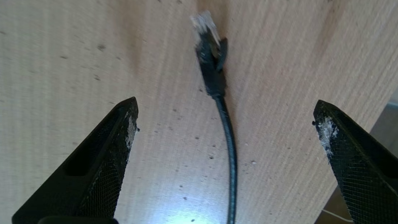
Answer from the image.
What depth would a depth sensor at the camera report for the spot at (246, 55)?
12.7 centimetres
How distant is the spot at (306, 130) from the spot at (118, 20)?
12.3 centimetres
Say the depth of the spot at (89, 75).
13.1 centimetres
